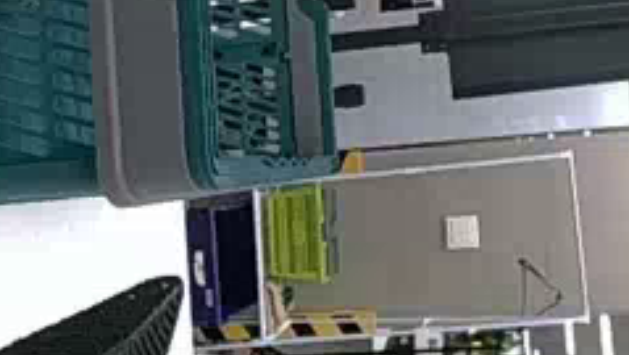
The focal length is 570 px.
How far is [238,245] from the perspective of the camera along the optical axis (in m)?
2.28

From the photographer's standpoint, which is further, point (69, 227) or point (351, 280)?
point (351, 280)

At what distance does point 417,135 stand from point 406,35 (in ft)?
2.71

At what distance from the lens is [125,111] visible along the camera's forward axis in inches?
12.02

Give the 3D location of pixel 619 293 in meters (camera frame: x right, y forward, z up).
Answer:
(1.140, 2.021, -0.440)

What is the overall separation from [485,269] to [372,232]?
465 millimetres

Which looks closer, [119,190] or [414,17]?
[119,190]

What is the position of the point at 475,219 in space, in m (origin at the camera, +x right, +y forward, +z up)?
(0.629, 2.186, -0.166)

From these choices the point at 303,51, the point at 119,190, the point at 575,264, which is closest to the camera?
the point at 119,190

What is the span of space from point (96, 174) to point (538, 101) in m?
2.09

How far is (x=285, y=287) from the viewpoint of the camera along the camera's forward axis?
2.16 m

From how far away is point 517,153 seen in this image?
84.53 inches

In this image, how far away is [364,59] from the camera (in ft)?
7.66

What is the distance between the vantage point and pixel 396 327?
6.999 feet

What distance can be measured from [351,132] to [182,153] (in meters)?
2.05

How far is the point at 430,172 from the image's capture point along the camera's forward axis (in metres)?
2.22

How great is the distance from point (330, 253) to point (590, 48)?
1.14m

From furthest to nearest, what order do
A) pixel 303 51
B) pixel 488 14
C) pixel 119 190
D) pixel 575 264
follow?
pixel 575 264 → pixel 488 14 → pixel 303 51 → pixel 119 190

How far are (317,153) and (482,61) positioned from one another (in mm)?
1068

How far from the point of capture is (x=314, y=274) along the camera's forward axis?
79.64 inches

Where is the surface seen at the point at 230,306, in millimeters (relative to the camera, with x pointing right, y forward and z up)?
(-292, 2180, -463)

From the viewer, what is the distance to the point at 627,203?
2.01m
